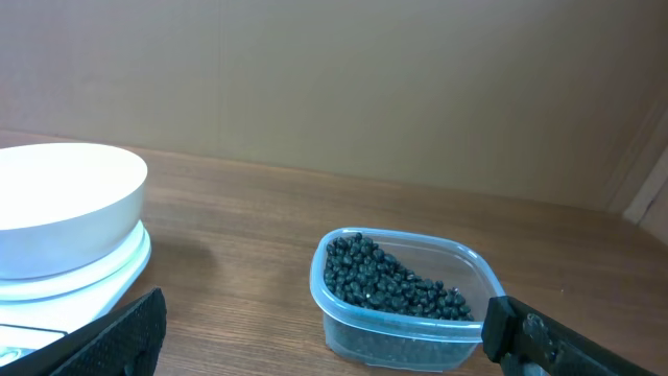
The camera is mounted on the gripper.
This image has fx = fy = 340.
Please say whether the bowl located at (70,183) lies to the right of the robot's hand.
Answer: no
Say whether the arm needs to shift left or right to align with the scale located at (49,304). Reply in plain English.
Answer: The answer is left.
Let me know the depth of the bowl located at (70,183). [cm] Reply in plain English.
Answer: 36 centimetres, roughly.
Question for the scene: gripper goes 30 centimetres ahead in its facing direction — is the scale located at (49,304) still beyond it?
Answer: no
